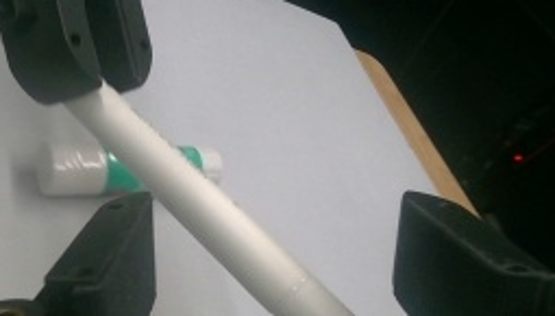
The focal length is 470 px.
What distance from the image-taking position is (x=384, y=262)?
0.340 metres

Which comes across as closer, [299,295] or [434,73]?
[299,295]

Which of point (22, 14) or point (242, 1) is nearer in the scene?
point (22, 14)

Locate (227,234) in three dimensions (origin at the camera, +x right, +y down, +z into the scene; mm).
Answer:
(-11, 17, 103)

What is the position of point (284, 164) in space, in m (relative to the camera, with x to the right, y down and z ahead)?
(0.004, 0.005, 0.345)

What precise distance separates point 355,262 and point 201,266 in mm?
123

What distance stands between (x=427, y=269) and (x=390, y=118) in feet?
1.417

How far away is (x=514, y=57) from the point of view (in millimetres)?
1338

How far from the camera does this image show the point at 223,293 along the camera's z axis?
23.8cm

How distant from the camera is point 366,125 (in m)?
0.465

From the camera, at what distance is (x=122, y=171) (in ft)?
0.733

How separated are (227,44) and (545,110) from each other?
179.9 centimetres

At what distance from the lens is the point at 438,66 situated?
138.3 centimetres

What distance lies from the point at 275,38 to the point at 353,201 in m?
0.193

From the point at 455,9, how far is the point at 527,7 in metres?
0.202

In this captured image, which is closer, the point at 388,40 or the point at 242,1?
the point at 242,1

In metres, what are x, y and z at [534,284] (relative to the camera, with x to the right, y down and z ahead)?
(0.037, 0.018, 0.071)

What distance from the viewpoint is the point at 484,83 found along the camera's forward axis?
1.389 metres

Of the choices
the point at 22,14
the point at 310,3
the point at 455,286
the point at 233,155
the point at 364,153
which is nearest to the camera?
the point at 455,286

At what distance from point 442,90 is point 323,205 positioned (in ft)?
3.832

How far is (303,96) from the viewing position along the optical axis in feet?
1.406

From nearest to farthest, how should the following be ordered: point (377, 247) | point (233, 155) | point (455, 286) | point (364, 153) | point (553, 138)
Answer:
1. point (455, 286)
2. point (233, 155)
3. point (377, 247)
4. point (364, 153)
5. point (553, 138)

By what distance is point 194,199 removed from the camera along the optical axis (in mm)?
101
